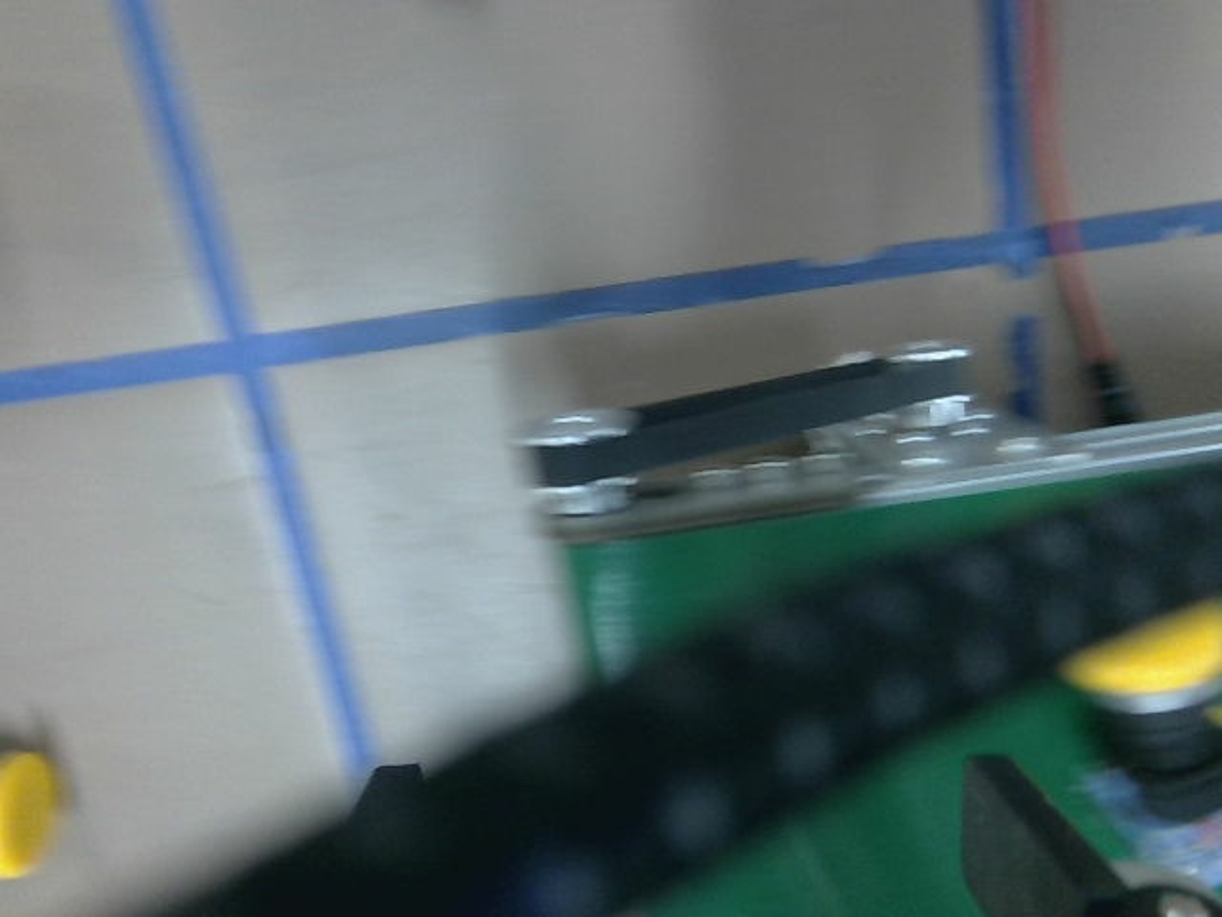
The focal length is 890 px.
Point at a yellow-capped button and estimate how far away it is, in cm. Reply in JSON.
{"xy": [31, 801], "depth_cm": 29.5}
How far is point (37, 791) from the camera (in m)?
0.298
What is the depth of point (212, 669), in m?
0.300
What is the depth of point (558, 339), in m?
0.272
